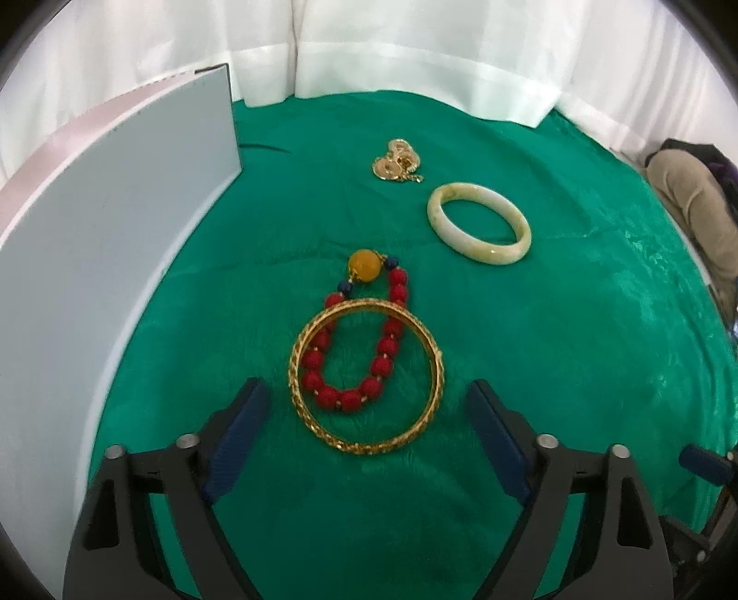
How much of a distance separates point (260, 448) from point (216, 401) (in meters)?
0.030

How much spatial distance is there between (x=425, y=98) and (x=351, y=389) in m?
0.374

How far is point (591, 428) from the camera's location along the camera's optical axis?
0.108 metres

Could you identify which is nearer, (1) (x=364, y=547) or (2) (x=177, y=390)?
(1) (x=364, y=547)

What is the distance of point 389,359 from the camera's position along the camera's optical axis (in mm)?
123

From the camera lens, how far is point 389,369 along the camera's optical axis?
12.1cm

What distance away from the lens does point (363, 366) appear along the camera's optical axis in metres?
0.125

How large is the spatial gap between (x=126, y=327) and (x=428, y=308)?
16.5 cm

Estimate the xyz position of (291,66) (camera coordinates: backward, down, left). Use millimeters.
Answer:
(-266, -317, 97)

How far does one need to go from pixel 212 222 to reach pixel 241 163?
0.068 metres

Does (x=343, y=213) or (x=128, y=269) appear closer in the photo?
(x=128, y=269)

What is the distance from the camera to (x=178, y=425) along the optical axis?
10.1cm

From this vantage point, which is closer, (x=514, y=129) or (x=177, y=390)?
(x=177, y=390)

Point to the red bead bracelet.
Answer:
(354, 364)

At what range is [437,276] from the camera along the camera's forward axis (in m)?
0.155

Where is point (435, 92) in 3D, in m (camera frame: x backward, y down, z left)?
(-0.323, -0.315, -0.104)

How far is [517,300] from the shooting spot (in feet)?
0.495

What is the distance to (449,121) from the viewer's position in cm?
27.5
